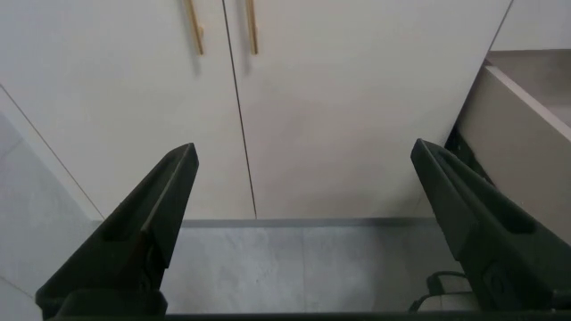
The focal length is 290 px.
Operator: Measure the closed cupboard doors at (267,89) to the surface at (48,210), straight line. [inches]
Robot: Approx. 22.1 inches.
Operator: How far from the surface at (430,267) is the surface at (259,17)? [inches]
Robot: Approx. 30.1 inches.
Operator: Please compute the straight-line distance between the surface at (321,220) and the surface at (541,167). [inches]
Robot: Approx. 22.9 inches.
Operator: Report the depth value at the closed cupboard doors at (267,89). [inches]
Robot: Approx. 19.8 inches.
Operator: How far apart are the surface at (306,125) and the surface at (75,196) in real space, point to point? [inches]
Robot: Approx. 23.2 inches.
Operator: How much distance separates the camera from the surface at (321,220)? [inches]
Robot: Approx. 35.5 inches.
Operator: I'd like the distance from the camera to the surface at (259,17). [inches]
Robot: Approx. 16.5 inches.
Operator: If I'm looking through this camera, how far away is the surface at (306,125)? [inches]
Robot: Approx. 22.1 inches.
